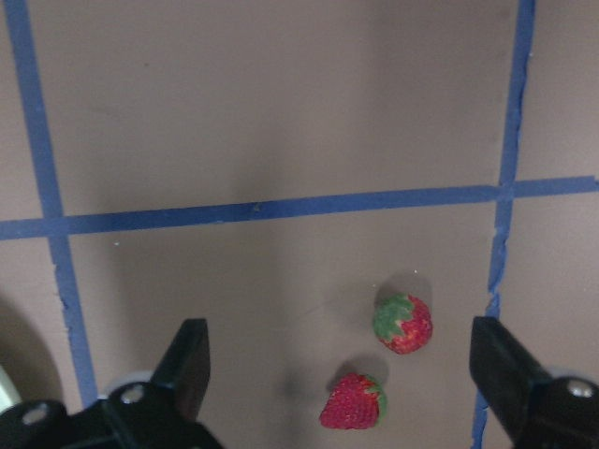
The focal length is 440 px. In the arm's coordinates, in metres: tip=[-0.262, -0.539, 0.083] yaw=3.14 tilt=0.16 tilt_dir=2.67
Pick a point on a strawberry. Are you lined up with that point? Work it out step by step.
Strawberry: pixel (357, 404)
Where the gripper would land: (309, 253)
Offset right in the picture ≈ 0.022 m
Offset up in the picture ≈ -0.081 m
Picture right, in the arm's axes = (cos(yaw), sin(yaw)) = (cos(3.14), sin(3.14)) = (-1.000, 0.002)
Picture up, in the arm's axes = (-sin(yaw), cos(yaw)) = (-0.002, -1.000)
Move = offset right × picture right + offset up × picture up = 0.022 × (-1.000, 0.002) + (-0.081) × (-0.002, -1.000) = (-0.022, 0.081) m
New position = tip + move = (-0.262, -0.539) + (-0.022, 0.081) = (-0.284, -0.458) m
Length of the move = √((-0.022)² + 0.081²) = 0.084 m
Lined up (within 0.02 m)? 0.084 ≥ 0.02, so no
